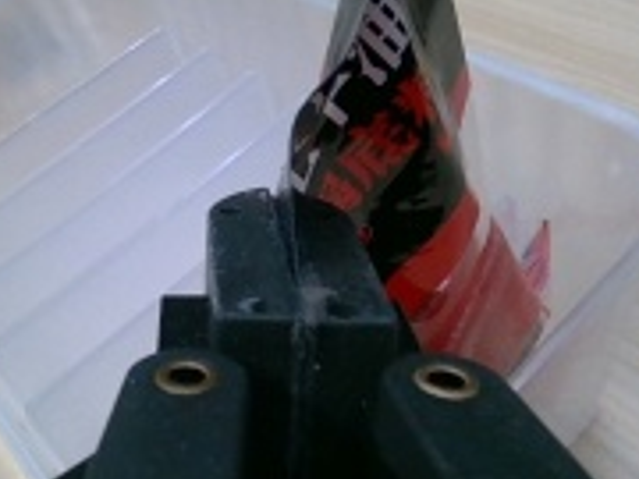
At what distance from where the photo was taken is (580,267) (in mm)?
205

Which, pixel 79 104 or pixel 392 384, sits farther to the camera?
pixel 79 104

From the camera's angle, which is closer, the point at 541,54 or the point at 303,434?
the point at 303,434

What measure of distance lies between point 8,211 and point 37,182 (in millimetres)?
16

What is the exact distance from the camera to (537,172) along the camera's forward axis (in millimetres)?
202

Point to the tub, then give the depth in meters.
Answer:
(30, 179), 0.292 meters

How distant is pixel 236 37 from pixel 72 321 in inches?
4.70

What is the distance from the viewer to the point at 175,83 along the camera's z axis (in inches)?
11.51

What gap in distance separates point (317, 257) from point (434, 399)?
0.026m

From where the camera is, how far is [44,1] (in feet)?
0.920

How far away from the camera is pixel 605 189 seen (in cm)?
18.8

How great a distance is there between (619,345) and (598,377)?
4.0 cm

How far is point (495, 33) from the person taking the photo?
346mm

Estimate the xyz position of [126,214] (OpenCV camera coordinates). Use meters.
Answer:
(-0.079, -0.010, 0.307)

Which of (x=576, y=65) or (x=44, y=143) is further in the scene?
(x=576, y=65)

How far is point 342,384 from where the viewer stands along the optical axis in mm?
78

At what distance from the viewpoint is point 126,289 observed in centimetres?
28.4

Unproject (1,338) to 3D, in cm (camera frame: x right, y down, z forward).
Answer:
(-11.9, 3.8, 27.8)
